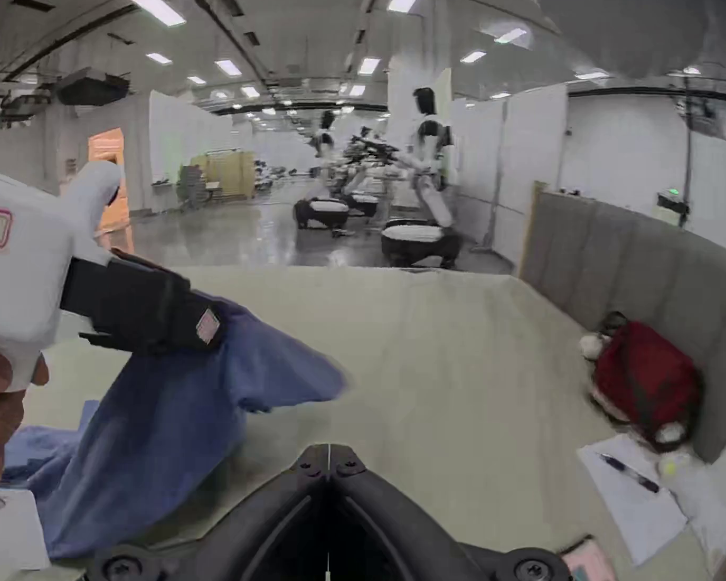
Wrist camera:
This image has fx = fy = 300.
Distance from camera: which is greater, the surface at <329, 330> or the surface at <485, 104>? Tell me briefly.
the surface at <485, 104>
What's the camera's distance to the surface at <368, 293>? Tell me briefly.
Roughly 0.84 m from the viewpoint.
Which is nearest the camera out of the surface at <509, 229> and the surface at <469, 229>? Tell me briefly.
The surface at <509, 229> sits closer.
If I'm looking through this camera, how far away is the surface at <531, 247>? Tell me briefly.
Maybe 1.00 m.
distance from camera to the surface at <160, 183>? Tell me briefly.
5.59 m.
I'm wondering how far the surface at <509, 229> is from the surface at <531, 247>. Tell me briefly.
It comes to 2.11 m.
